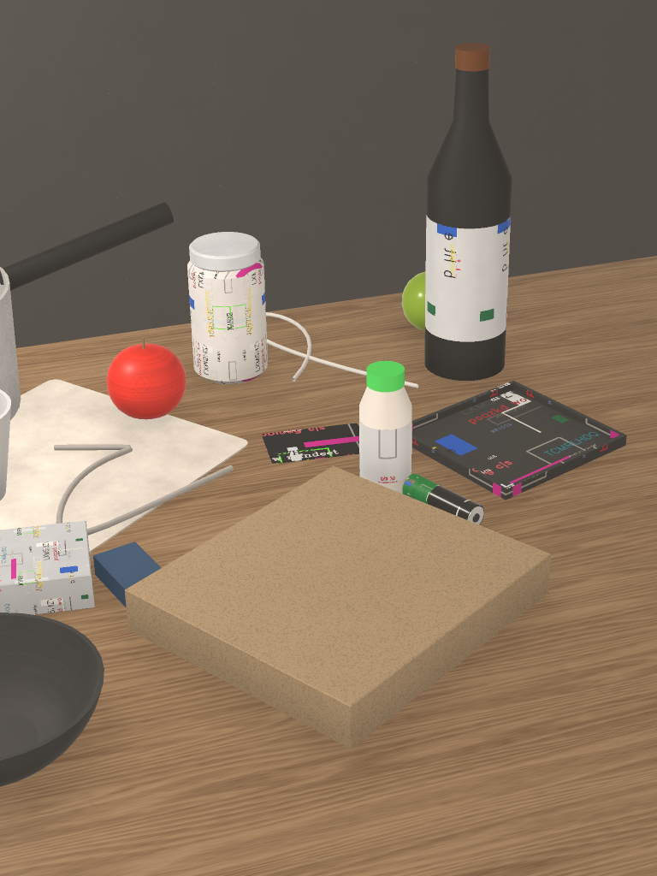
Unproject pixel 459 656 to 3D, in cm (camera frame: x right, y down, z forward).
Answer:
(9.0, 14.9, 105.8)

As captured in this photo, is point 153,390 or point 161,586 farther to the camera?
point 153,390

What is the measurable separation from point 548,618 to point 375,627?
0.465 ft

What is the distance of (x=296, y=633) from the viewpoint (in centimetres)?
103.6

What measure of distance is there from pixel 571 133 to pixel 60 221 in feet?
2.113

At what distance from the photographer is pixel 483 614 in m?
1.066

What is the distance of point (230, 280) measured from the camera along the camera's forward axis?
1389 mm

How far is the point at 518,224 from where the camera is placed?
77.75 inches

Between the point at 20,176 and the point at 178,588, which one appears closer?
the point at 178,588

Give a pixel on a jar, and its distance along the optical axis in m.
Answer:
(227, 307), 1.401 m

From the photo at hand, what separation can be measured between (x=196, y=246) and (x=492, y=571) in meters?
0.469

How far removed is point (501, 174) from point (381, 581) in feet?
1.463

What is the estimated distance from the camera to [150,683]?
41.26 inches

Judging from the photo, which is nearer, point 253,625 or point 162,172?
point 253,625

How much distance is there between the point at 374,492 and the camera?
1197mm

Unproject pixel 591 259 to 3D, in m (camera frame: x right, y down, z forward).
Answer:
(0.345, -0.234, 2.032)

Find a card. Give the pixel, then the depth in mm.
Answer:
(312, 443), 1339 mm

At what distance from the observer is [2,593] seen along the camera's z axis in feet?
3.624

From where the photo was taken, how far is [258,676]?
3.345ft
